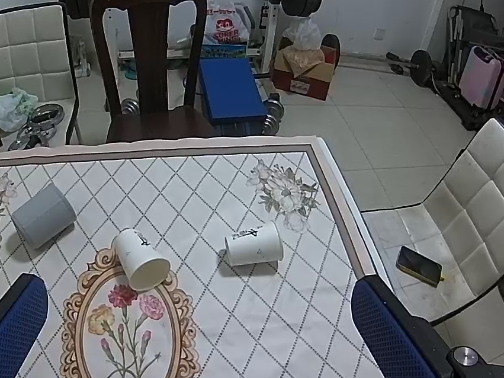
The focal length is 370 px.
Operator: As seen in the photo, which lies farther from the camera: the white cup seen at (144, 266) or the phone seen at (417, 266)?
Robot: It's the phone.
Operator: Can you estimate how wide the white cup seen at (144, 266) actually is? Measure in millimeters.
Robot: It measures about 60 millimeters.
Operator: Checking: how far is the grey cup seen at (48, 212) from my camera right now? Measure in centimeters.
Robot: I'd say 61.0 centimeters.
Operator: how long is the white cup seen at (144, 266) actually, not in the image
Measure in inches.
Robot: About 4.2 inches, I think.
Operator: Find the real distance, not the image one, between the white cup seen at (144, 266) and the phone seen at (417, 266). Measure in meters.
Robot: roughly 0.863 meters
